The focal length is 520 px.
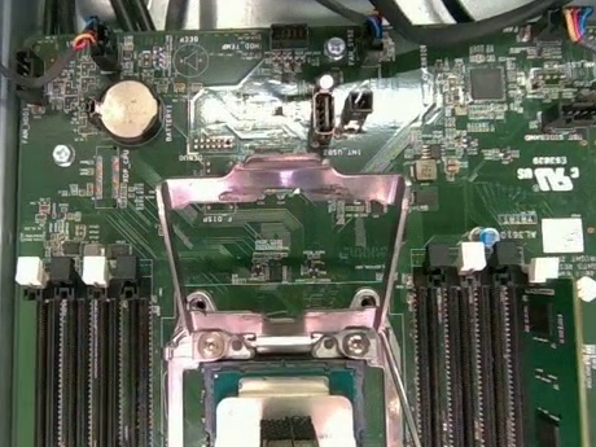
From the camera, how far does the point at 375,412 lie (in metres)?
0.167

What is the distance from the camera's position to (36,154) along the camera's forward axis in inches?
6.75

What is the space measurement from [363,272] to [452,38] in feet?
0.271

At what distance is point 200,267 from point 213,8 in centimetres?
10.1

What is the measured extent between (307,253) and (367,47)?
0.071 metres

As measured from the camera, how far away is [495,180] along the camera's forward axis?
0.179 meters

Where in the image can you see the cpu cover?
(288,178)

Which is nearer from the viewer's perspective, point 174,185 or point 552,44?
point 174,185

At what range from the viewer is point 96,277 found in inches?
5.91

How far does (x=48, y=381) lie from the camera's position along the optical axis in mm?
160

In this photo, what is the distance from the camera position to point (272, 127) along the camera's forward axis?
177 millimetres

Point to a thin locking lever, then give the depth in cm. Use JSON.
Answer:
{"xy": [403, 398], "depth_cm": 16.8}

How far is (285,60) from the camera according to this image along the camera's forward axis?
0.180 m

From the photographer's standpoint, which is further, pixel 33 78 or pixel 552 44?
pixel 552 44

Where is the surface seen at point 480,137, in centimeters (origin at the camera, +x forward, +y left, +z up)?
(18.0, -6.2, 2.9)

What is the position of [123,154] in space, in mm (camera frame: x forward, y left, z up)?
(173, 60, 24)

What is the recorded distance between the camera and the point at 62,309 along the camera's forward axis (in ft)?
0.535

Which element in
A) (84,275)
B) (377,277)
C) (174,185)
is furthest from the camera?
(377,277)

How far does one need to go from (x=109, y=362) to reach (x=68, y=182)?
0.063 meters
